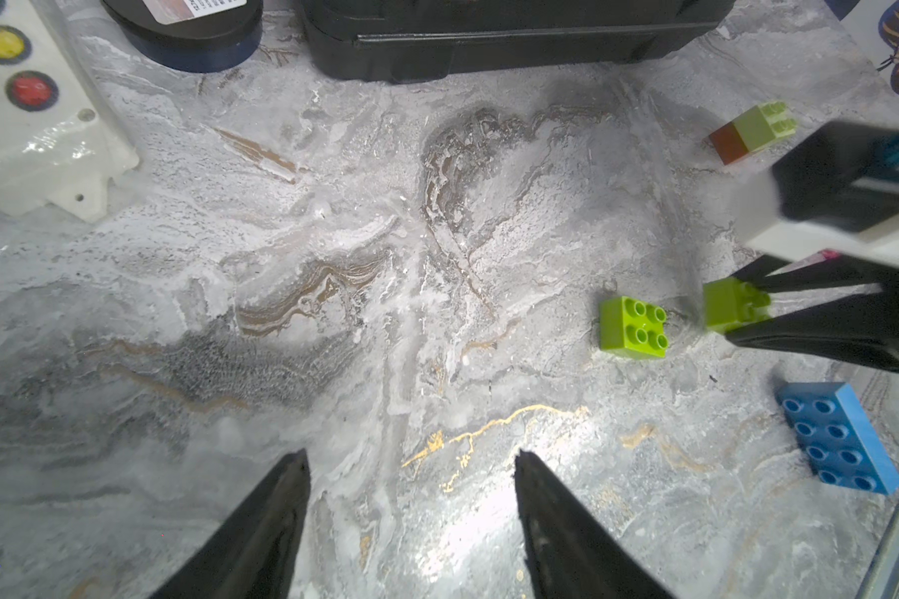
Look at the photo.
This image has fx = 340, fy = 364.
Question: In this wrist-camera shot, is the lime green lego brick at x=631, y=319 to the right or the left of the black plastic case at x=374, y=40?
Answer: Right

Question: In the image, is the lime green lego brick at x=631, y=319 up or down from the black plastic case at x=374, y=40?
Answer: Down

